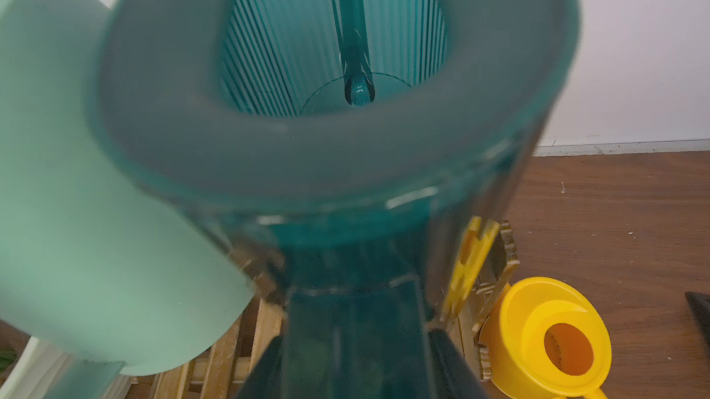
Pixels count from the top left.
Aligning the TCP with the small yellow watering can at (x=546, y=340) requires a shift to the right.
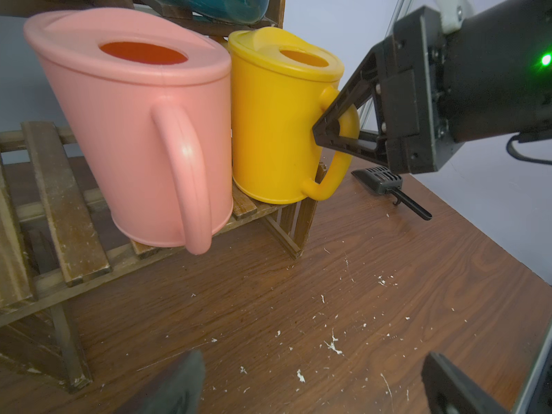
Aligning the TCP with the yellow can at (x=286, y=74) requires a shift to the left.
